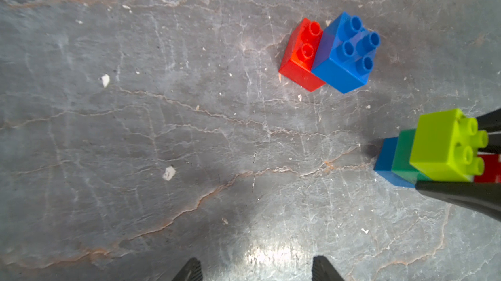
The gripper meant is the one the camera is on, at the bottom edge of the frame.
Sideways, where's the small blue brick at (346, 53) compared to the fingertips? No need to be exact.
The left/right displacement of the small blue brick at (346, 53) relative to the tool tip is 53 mm right.
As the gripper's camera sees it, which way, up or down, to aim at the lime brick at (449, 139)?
Going by the hand-eye camera, the hand must shift toward the lime brick at (449, 139) up.
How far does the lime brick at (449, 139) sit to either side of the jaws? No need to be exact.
The left/right displacement of the lime brick at (449, 139) relative to the tool tip is 116 mm right.
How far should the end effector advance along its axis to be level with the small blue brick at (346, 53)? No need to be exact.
The forward offset of the small blue brick at (346, 53) from the gripper's fingertips along the gripper's pointing direction is 64 mm.
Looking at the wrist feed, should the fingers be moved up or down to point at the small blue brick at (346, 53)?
Per the wrist feed, pointing the jaws at the small blue brick at (346, 53) needs a move up.
